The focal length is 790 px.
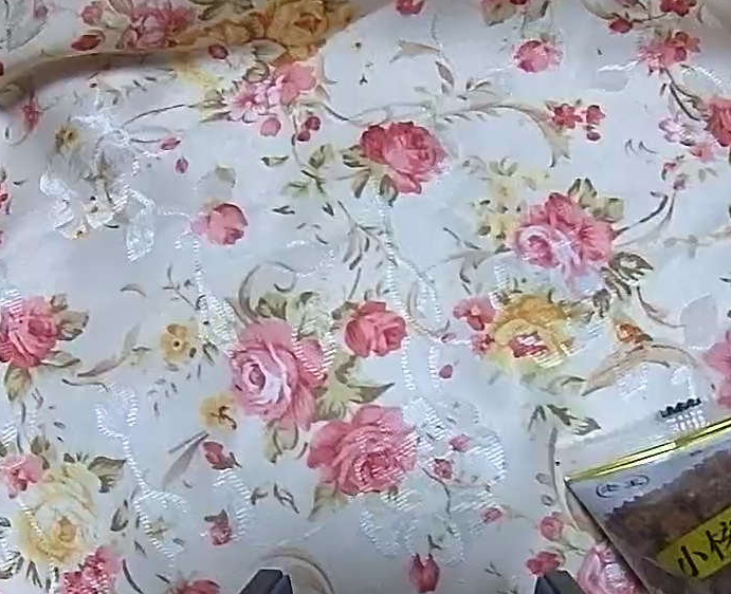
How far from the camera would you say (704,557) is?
16.1 centimetres

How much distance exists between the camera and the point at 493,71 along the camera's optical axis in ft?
0.797

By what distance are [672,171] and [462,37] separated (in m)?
0.078

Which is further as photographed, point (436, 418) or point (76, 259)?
point (76, 259)

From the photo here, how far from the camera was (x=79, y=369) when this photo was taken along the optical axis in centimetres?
22.0

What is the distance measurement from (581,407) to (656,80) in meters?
0.113

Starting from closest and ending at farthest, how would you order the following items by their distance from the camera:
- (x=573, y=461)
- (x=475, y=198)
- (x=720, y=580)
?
1. (x=720, y=580)
2. (x=573, y=461)
3. (x=475, y=198)

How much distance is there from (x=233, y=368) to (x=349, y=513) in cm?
5.1

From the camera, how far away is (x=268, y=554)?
20.0 cm

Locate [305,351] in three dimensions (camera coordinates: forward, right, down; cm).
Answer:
(21.5, -1.6, 1.5)

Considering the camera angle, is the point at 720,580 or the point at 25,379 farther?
the point at 25,379

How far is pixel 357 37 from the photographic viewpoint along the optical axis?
0.245m

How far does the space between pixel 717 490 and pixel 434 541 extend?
0.074m

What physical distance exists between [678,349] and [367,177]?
10.3cm

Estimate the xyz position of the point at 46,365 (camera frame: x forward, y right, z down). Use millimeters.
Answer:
(221, -95, 18)

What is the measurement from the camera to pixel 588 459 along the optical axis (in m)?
0.202

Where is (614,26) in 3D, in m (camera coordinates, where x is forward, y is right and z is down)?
(0.237, 0.078, -0.090)

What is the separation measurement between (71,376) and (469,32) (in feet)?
0.527

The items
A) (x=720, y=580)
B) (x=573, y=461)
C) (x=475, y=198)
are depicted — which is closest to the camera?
(x=720, y=580)

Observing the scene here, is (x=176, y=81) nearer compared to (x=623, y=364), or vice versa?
(x=623, y=364)

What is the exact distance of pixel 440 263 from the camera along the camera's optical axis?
0.223 m

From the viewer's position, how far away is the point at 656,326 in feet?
0.697

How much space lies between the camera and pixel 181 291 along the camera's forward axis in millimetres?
226
